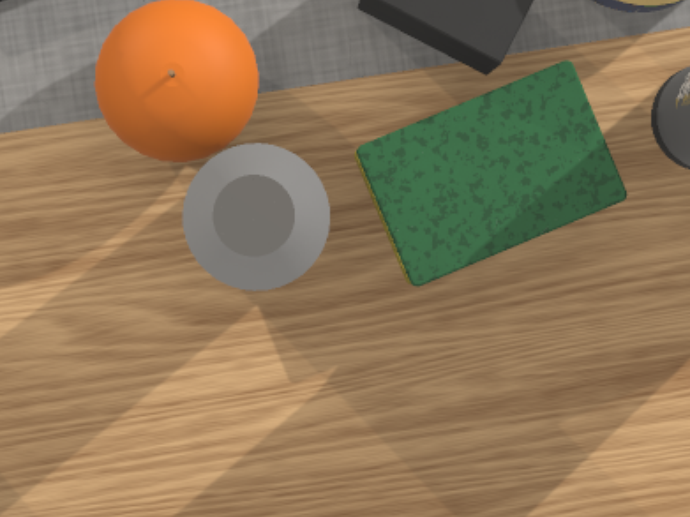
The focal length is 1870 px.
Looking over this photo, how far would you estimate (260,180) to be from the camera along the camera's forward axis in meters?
0.683

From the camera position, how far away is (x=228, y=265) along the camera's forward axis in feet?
2.353

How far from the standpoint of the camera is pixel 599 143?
0.811m

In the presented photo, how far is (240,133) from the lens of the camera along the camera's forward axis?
844 millimetres

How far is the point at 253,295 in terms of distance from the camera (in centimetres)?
84.5

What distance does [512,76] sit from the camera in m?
0.847

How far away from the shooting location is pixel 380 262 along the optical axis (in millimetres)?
847

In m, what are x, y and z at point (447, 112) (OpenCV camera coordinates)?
(0.044, -0.063, 0.808)

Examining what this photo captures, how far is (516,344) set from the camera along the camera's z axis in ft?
2.785

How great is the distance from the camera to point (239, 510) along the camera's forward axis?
0.846m
